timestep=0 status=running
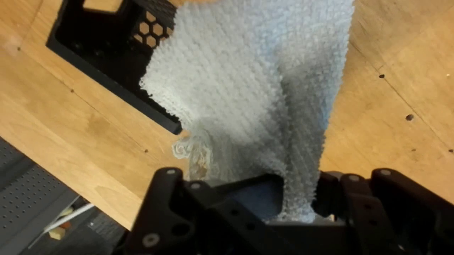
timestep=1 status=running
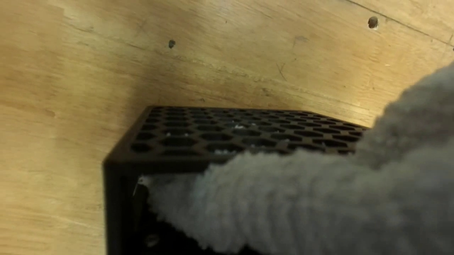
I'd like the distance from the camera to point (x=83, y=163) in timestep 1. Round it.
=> Roughly 0.20 meters.
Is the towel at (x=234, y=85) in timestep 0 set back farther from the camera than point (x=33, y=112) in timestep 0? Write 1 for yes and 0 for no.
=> 0
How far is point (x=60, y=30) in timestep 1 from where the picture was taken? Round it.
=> Somewhere near 0.18 meters.
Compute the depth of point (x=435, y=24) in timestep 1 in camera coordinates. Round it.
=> That's 0.23 meters.
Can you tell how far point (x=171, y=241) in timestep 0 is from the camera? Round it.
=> Estimated at 0.08 meters.
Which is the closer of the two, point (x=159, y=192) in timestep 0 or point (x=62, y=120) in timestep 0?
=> Closer: point (x=159, y=192) in timestep 0
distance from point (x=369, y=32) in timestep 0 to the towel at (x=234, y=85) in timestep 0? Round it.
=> Roughly 0.27 meters in a straight line.
